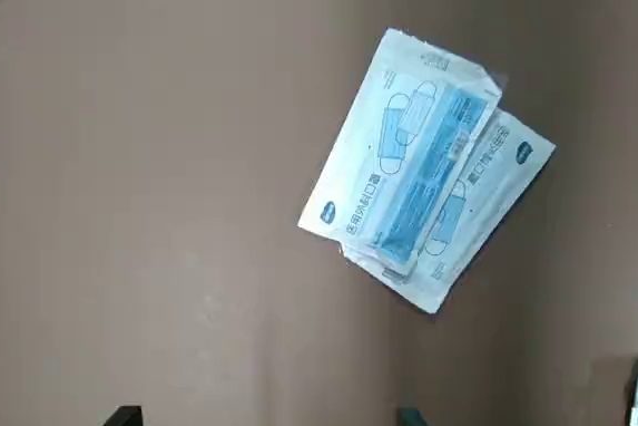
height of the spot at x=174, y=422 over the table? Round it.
Its height is 0 cm.

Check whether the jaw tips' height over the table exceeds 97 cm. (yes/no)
No.

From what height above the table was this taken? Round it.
It's 54 cm up.

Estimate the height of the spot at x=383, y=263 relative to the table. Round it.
Its height is 2 cm.

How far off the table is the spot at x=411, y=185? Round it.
Its height is 3 cm.

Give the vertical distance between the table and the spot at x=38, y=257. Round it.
Its height is 0 cm.

